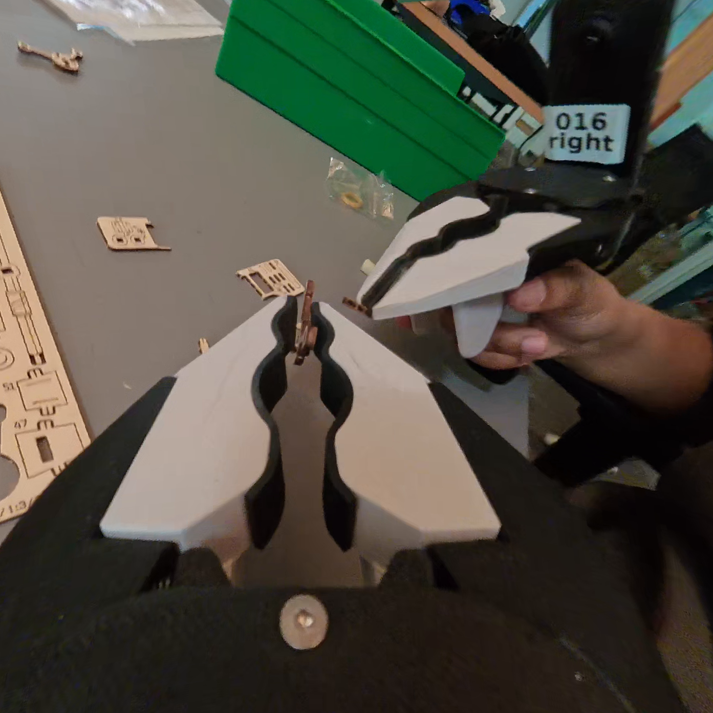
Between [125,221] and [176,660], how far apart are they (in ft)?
0.700

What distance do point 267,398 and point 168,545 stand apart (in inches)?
1.37

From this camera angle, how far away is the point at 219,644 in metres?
0.048

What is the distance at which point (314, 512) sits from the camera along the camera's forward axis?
0.584 ft

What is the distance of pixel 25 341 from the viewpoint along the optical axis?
141mm

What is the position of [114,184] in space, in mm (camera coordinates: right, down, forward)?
(-138, -98, 215)

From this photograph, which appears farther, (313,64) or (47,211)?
(313,64)

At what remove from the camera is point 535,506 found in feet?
0.240

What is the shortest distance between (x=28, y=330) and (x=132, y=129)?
0.178m

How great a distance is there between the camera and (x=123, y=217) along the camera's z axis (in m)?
0.206

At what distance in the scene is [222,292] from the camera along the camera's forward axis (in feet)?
0.715

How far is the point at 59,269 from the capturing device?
0.167 metres

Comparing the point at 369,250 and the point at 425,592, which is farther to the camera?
the point at 369,250

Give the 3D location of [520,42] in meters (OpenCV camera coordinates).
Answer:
(0.484, -0.951, 1.272)

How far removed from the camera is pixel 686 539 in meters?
0.262

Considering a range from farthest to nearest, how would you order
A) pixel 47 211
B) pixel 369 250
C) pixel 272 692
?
1. pixel 369 250
2. pixel 47 211
3. pixel 272 692

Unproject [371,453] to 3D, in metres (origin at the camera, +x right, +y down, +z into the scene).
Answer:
(0.002, 0.018, 0.079)

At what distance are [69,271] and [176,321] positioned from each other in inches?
1.99

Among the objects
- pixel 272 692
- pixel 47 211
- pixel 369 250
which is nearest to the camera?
pixel 272 692

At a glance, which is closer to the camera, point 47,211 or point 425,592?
point 425,592

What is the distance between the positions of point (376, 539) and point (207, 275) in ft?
0.612

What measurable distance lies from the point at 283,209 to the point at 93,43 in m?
0.191

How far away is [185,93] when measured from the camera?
315mm
